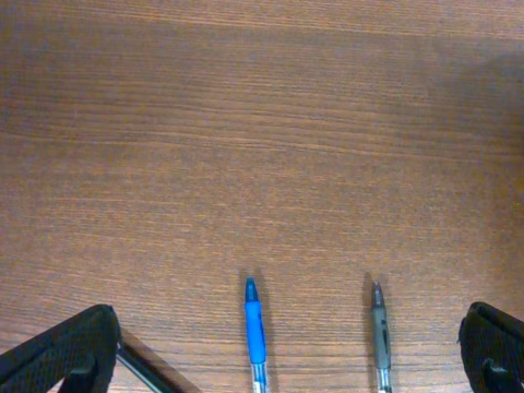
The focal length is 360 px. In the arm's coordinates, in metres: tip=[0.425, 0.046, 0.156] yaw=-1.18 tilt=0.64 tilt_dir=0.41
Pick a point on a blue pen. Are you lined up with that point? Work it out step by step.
Blue pen: at (252, 306)
Where the gripper would land, going straight down: (297, 285)
Gap right in the image ≈ -0.032 m
Gap up in the image ≈ -0.014 m
Image right, in the arm's axes = (cos(yaw), sin(yaw)) = (cos(-1.18), sin(-1.18)) = (0.381, -0.925)
Image up, in the arm's axes = (-sin(yaw), cos(yaw)) = (0.925, 0.381)
Move = gap right × image right + gap up × image up = -0.032 × (0.381, -0.925) + (-0.014) × (0.925, 0.381) = (-0.025, 0.024) m
Goal = tip + move = (0.425, 0.046) + (-0.025, 0.024) = (0.400, 0.070) m
Length of the move = √((-0.025)² + 0.024²) = 0.035 m
Lined up (within 0.02 m)? 0.035 ≥ 0.02, so no
